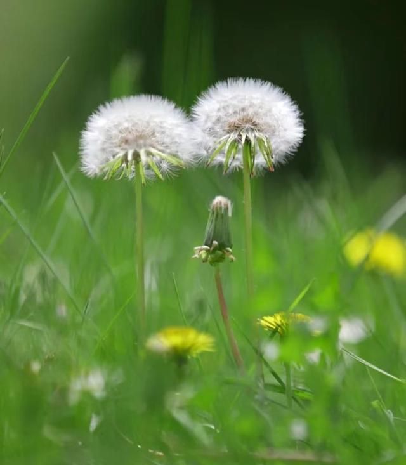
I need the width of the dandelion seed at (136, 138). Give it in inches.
1.7 inches
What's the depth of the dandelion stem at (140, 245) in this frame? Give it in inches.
19.1 inches
